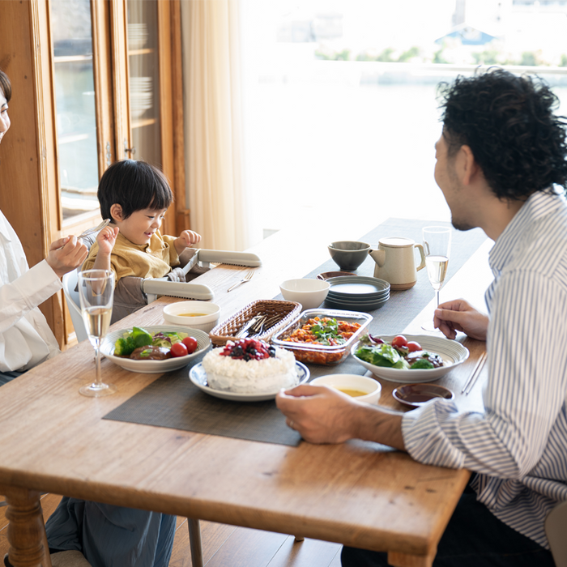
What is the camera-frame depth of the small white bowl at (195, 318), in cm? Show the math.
Edge pixels: (163, 308), (218, 319)
Real span across the line of sight ≈ 13.7 cm
Apparent span = √((218 − 163)² + (319 − 308)²) = 56 px
Focal length ≈ 650 px
Depth = focal length × real span / apparent span = 650 × 13.7 / 56 = 159.0 cm
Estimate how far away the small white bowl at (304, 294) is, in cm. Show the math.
Edge pixels: (280, 288), (328, 291)
Real span across the line of sight ≈ 12.9 cm
Apparent span = √((328 − 280)² + (291 − 288)²) = 48 px
Depth = focal length × real span / apparent span = 650 × 12.9 / 48 = 174.7 cm
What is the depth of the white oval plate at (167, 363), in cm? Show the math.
Edge pixels: (100, 349), (208, 349)
Real span across the line of sight ≈ 22.6 cm
Apparent span = 208 − 100 = 108 px
Depth = focal length × real span / apparent span = 650 × 22.6 / 108 = 136.0 cm
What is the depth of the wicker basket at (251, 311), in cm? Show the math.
Edge pixels: (209, 336), (301, 305)
Real span across the line of sight ≈ 22.8 cm
Apparent span = √((301 − 209)² + (336 − 305)²) = 97 px
Depth = focal length × real span / apparent span = 650 × 22.8 / 97 = 152.8 cm
